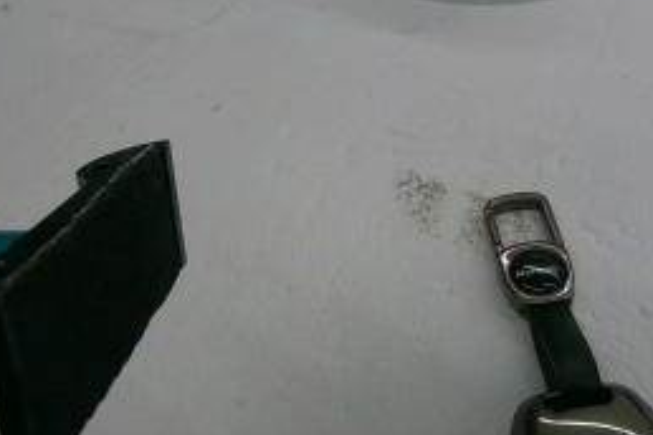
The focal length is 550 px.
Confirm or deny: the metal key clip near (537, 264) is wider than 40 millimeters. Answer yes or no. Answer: no
